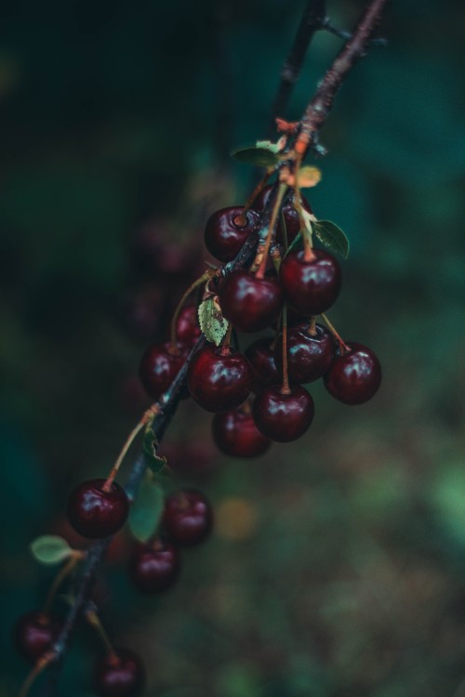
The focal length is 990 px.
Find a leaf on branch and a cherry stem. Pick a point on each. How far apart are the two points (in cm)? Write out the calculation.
Leaf on branch: pixel (146, 510), depth ≈ 32.7 cm
Cherry stem: pixel (271, 230), depth ≈ 25.2 cm
Difference in the image plane ≈ 9.2 cm
Depth difference = 32.7 - 25.2 = 7.5 cm
Distance = sqrt(difference in the image plane^2 + depth difference^2) = sqrt(9.2^2 + 7.5^2) = 11.9 cm
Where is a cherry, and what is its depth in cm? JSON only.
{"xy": [219, 378], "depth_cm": 27.3}
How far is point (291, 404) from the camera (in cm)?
28.4
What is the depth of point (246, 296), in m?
0.256
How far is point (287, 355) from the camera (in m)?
0.279
